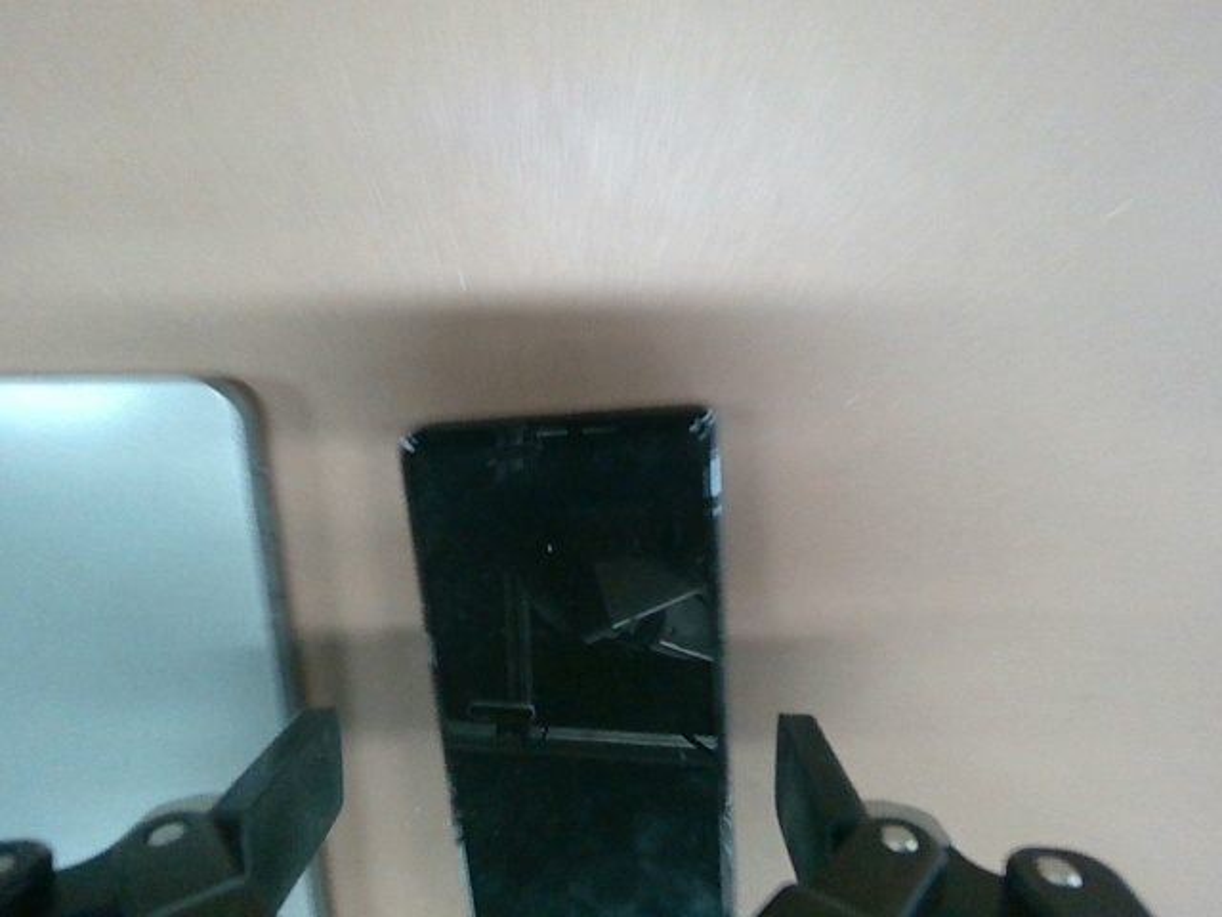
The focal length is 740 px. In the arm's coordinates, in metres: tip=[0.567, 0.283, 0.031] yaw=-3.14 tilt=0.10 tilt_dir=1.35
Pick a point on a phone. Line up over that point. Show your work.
Phone: at (575, 652)
Spot straight below the gripper: (570, 703)
Offset right in the picture ≈ 0.002 m
Offset up in the picture ≈ 0.013 m
Picture right, in the arm's axes = (cos(yaw), sin(yaw)) = (cos(-3.14), sin(-3.14)) = (-1.000, -0.002)
Picture up, in the arm's axes = (-sin(yaw), cos(yaw)) = (0.002, -1.000)
Move = offset right * picture right + offset up * picture up = 0.002 * (-1.000, -0.002) + 0.013 * (0.002, -1.000) = (-0.002, -0.013) m
New position = tip + move = (0.567, 0.283) + (-0.002, -0.013) = (0.565, 0.270) m
Distance to move = sqrt((-0.002)^2 + (-0.013)^2) = 0.013 m
Already lined up (within 0.02 m)? 0.013 < 0.02, so yes
